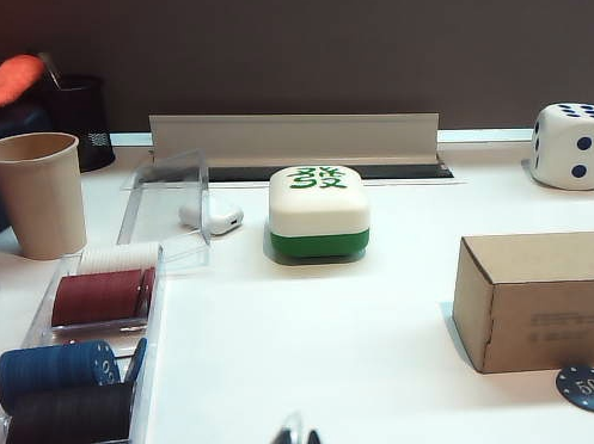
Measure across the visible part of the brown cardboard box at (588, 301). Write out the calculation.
Actual size: about 8.7 cm
Endpoints: (585, 233), (591, 364)
Apparent size = sqrt((591 - 585)^2 + (364 - 233)^2) = 131 px
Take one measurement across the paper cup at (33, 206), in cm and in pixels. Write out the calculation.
Actual size: about 10.8 cm
Endpoints: (26, 133), (38, 259)
Apparent size = sqrt((38 - 26)^2 + (259 - 133)^2) = 127 px
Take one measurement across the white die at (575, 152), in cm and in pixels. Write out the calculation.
Actual size: about 10.0 cm
Endpoints: (571, 188), (581, 104)
Apparent size = sqrt((581 - 571)^2 + (188 - 104)^2) = 85 px
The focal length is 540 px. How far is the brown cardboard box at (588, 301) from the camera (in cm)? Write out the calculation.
Depth = focal length * actual size / apparent size = 540 * 8.7 / 131 = 35.9 cm
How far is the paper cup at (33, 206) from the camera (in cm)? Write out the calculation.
Depth = focal length * actual size / apparent size = 540 * 10.8 / 127 = 45.9 cm
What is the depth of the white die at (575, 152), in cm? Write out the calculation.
Depth = focal length * actual size / apparent size = 540 * 10.0 / 85 = 63.5 cm
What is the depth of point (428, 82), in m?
0.717
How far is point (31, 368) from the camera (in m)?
0.287
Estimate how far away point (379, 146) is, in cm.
70.8
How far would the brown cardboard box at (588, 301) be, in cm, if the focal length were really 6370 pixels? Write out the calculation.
Depth = focal length * actual size / apparent size = 6370 * 8.7 / 131 = 423.0 cm
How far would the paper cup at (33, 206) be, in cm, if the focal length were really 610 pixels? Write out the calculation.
Depth = focal length * actual size / apparent size = 610 * 10.8 / 127 = 51.9 cm
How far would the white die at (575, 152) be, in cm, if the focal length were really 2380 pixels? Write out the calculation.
Depth = focal length * actual size / apparent size = 2380 * 10.0 / 85 = 280.0 cm
